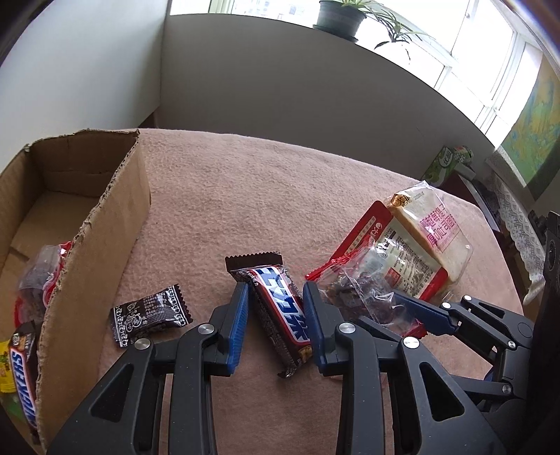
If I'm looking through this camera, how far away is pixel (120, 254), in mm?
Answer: 107
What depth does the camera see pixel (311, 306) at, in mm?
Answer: 97
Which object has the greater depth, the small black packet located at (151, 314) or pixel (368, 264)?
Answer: pixel (368, 264)
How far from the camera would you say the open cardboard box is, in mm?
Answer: 79
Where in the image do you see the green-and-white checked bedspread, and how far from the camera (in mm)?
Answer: no green-and-white checked bedspread visible
